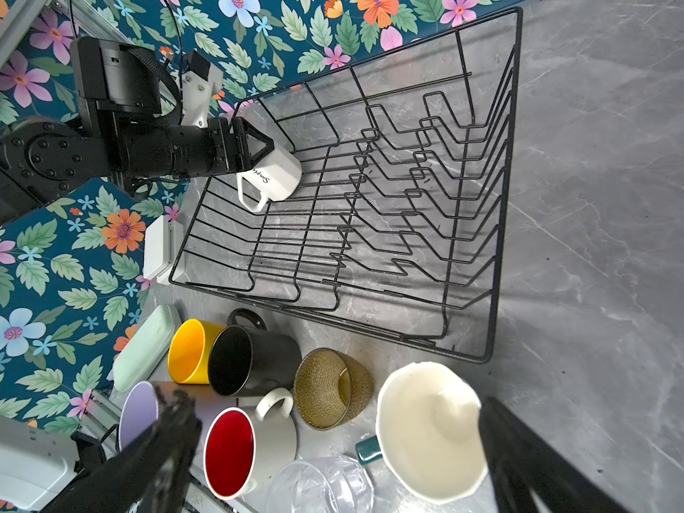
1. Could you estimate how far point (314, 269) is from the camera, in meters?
Approximately 0.455 m.
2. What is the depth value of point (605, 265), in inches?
Approximately 11.1 in.
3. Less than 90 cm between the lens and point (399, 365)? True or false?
True.
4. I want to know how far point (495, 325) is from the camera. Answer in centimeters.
Approximately 20.7 cm.
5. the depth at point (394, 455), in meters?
Approximately 0.231 m.
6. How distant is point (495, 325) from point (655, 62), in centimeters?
Approximately 35.2 cm.
